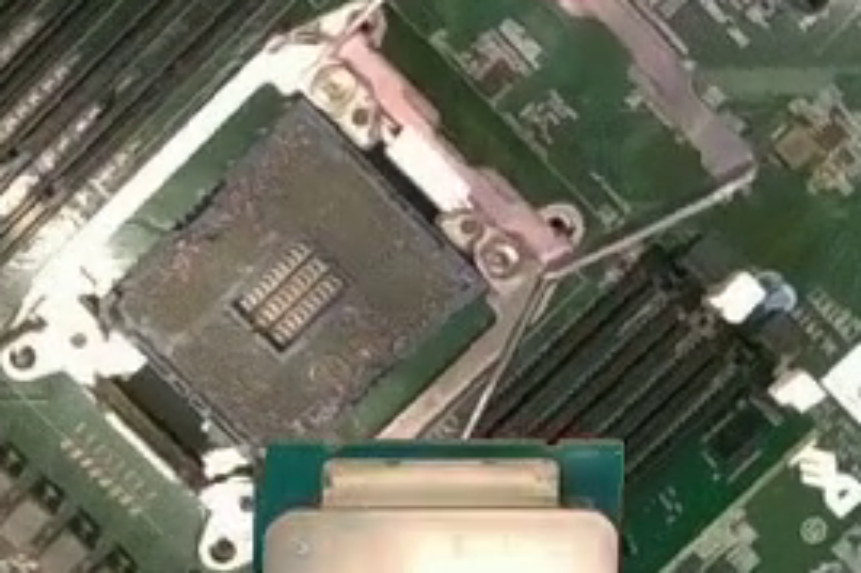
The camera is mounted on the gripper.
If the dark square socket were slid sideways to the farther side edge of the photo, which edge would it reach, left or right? right
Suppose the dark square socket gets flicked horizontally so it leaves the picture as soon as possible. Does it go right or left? left
